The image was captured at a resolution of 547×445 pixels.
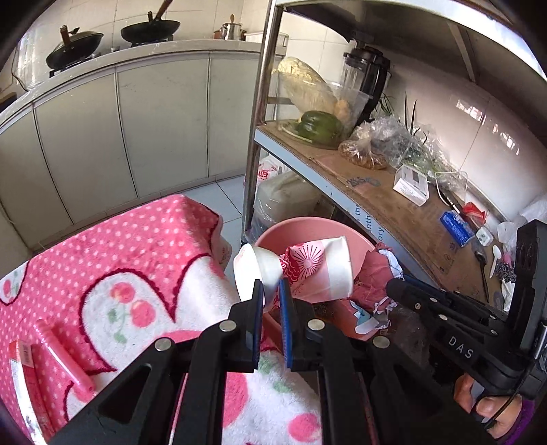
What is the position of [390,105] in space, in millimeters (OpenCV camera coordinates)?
(375, -405, 501)

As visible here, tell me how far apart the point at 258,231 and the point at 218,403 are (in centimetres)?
64.6

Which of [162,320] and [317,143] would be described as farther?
[317,143]

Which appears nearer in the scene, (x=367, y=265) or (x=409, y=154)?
(x=367, y=265)

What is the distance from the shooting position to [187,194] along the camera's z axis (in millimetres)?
1054

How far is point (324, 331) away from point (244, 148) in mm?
1148

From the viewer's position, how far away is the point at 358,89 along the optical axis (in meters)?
0.45

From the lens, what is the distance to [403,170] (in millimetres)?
370

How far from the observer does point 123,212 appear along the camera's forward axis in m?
0.89

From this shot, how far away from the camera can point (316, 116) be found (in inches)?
16.28

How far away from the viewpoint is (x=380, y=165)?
1.301ft

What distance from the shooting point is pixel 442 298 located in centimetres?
13.4

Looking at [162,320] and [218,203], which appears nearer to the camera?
[162,320]

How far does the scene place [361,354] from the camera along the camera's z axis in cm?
6.6

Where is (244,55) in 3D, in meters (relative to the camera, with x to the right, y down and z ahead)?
(-0.124, -0.798, 0.695)

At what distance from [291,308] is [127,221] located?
0.27 metres

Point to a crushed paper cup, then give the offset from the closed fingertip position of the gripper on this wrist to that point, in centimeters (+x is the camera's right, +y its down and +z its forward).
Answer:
(317, 270), offset (3.4, -0.7, 2.1)

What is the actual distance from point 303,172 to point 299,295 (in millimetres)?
330
